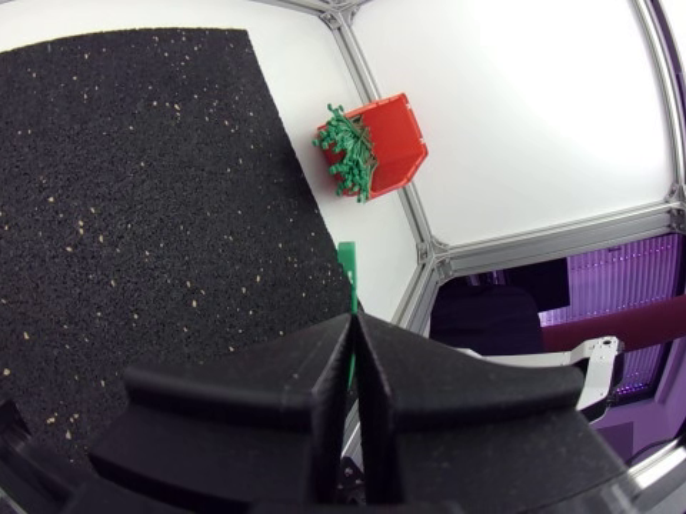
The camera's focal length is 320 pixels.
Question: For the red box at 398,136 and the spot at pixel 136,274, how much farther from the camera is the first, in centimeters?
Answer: Approximately 39.8 cm

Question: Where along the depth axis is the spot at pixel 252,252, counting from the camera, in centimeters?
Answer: Approximately 36.5 cm

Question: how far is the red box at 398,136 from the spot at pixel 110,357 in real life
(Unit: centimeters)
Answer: Approximately 63.0 cm

